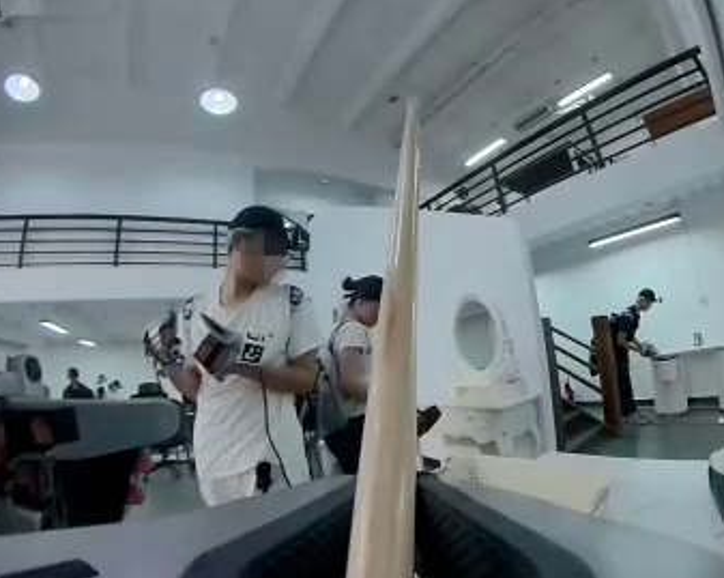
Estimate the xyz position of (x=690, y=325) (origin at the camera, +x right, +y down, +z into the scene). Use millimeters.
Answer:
(4025, 390, 2807)

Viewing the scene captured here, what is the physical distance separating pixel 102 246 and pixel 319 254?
322.8 cm

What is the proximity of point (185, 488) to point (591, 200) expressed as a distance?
527.6 cm

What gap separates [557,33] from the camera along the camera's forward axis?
4132 millimetres

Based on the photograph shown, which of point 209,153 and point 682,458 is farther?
point 209,153

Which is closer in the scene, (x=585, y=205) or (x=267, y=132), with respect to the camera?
(x=585, y=205)

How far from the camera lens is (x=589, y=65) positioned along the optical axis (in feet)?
15.251

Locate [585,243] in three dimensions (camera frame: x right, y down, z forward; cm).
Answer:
(328.7, -71.8, 413.0)

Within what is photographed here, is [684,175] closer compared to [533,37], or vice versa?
[684,175]

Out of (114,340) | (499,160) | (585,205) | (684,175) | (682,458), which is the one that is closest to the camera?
(682,458)

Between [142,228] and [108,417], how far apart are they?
538.4cm

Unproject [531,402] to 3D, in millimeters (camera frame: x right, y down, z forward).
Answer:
(1149, 775, 1940)

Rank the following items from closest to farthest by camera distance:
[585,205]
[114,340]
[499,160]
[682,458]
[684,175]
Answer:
[682,458], [684,175], [585,205], [499,160], [114,340]

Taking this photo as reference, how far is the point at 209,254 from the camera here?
189.36 inches

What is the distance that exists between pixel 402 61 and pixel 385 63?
1.065 ft

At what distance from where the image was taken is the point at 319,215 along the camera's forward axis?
4996 mm

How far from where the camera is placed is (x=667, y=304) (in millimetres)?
3097

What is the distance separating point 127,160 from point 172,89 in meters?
1.457

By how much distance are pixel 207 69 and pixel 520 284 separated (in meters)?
5.713

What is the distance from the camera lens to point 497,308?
2.318 metres

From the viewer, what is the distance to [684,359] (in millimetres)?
2746

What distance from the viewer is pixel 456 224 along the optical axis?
269.8 cm

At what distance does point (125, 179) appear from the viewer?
4.480 m
